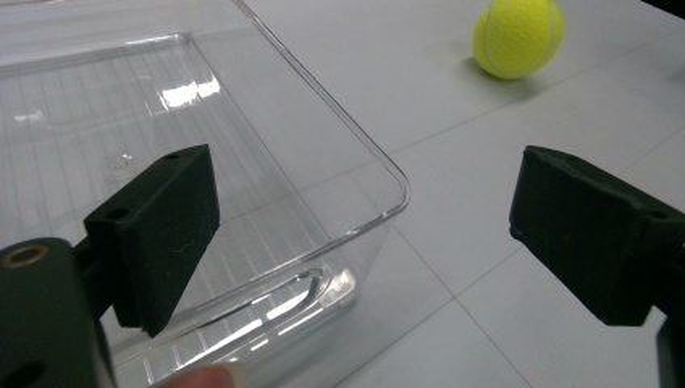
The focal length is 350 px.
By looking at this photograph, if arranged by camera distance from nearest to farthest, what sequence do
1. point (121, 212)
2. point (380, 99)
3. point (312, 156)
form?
point (121, 212)
point (312, 156)
point (380, 99)

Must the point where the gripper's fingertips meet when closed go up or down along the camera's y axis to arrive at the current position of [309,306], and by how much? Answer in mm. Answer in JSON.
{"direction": "down", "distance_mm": 55}

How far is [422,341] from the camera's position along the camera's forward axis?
6.08 inches

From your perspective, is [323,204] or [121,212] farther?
[323,204]

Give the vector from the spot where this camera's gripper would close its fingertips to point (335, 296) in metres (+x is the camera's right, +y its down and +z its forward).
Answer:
(-0.008, 0.052, 0.053)

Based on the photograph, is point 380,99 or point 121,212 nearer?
point 121,212

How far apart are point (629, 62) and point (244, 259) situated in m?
0.435

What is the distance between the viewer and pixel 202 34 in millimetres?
285

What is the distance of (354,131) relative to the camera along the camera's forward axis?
9.20 inches

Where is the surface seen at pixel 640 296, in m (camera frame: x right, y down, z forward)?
(0.058, 0.020, 0.068)

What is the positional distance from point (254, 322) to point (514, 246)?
14.2 cm

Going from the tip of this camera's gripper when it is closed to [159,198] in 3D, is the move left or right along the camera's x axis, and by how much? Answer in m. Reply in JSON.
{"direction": "left", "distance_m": 0.042}

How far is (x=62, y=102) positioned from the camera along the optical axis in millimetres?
218

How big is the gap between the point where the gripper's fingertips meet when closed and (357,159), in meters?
0.112

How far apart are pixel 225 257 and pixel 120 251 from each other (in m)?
0.103

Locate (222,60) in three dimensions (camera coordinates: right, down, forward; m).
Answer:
(-0.092, -0.102, 0.266)

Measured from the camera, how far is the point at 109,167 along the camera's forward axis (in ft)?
0.631

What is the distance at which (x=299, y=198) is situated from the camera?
0.193 meters

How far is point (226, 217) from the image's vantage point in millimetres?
178

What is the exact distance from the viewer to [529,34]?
26.0cm

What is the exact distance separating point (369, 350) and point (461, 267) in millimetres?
65

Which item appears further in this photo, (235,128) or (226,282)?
(235,128)

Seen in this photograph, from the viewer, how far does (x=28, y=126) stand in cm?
20.3

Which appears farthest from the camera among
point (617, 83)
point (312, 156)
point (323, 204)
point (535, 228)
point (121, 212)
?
point (617, 83)

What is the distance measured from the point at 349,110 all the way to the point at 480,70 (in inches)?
5.63

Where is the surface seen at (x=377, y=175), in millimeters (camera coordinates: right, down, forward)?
(21, -11, 212)

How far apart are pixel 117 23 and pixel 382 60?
218 millimetres
